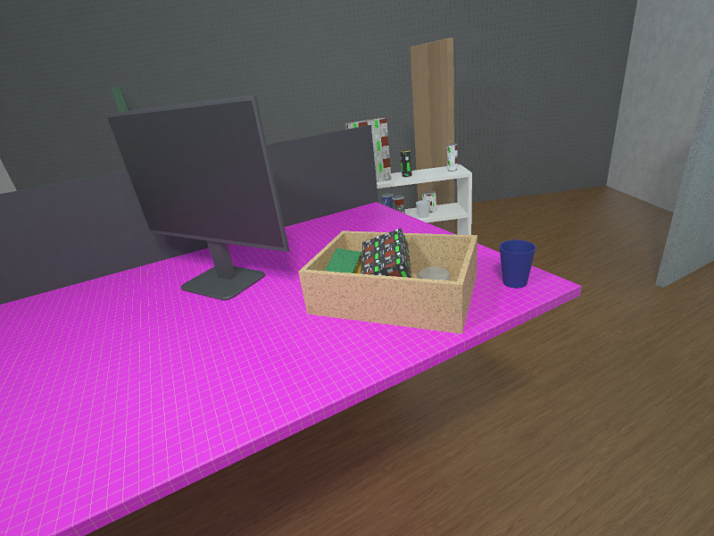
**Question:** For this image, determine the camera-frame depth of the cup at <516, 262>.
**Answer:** Around 0.92 metres

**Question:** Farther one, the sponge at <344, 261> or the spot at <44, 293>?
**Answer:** The spot at <44, 293>

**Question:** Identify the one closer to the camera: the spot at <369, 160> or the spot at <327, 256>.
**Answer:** The spot at <327, 256>

